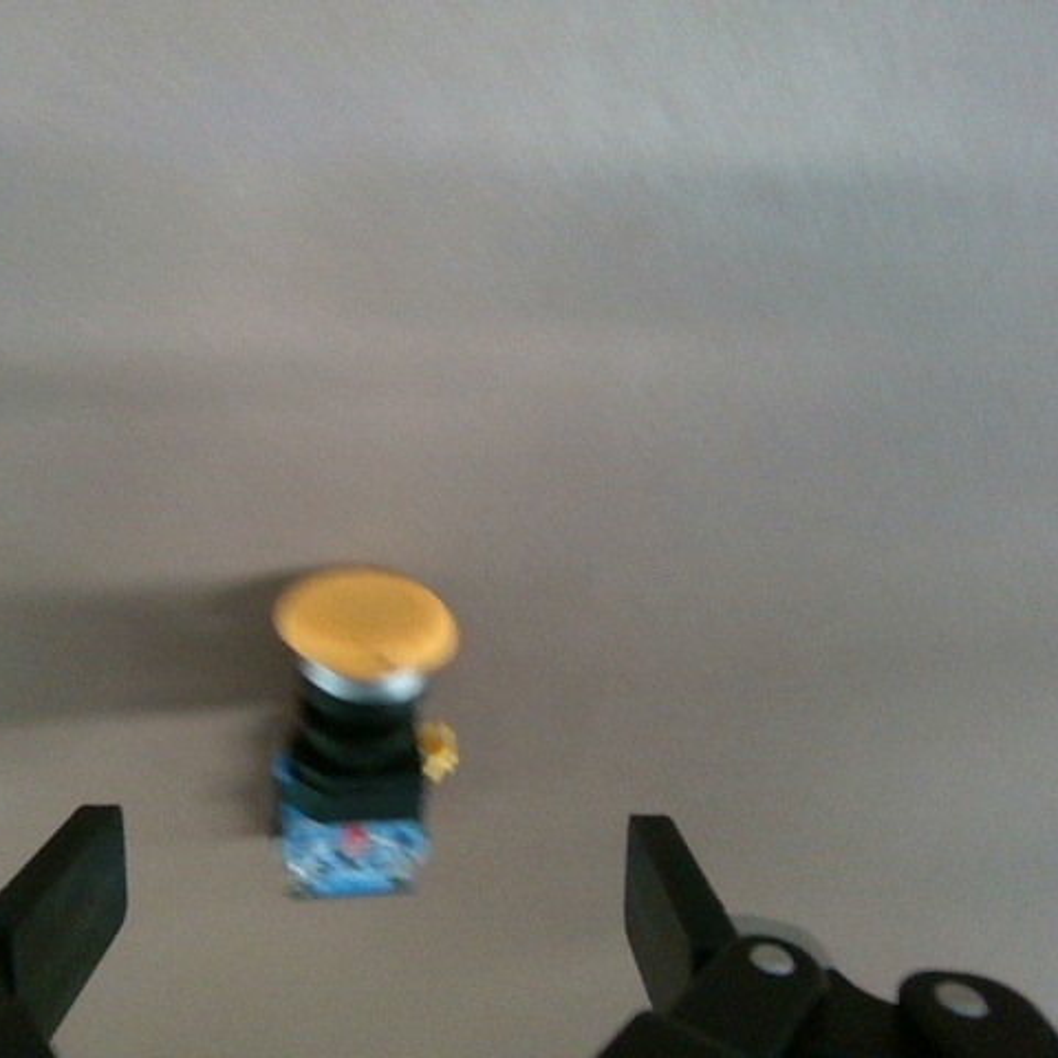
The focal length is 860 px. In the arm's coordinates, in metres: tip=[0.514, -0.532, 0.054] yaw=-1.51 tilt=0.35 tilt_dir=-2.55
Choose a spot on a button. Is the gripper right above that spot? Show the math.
Button: at (362, 719)
Going straight down, the gripper lands at: (358, 760)
Error right in the image: about 0.002 m
Error up in the image: about 0.011 m
Image right, in the arm's axes = (cos(yaw), sin(yaw)) = (cos(-1.51), sin(-1.51)) = (0.061, -0.998)
Image up, in the arm's axes = (-sin(yaw), cos(yaw)) = (0.998, 0.061)
Move = error right * image right + error up * image up = 0.002 * (0.061, -0.998) + 0.011 * (0.998, 0.061) = (0.011, -0.001) m
Target = tip + move = (0.514, -0.532) + (0.011, -0.001) = (0.525, -0.533) m
Distance to move = sqrt(0.011^2 + (-0.001)^2) = 0.011 m
Lined up (within 0.02 m)? 0.011 < 0.02, so yes
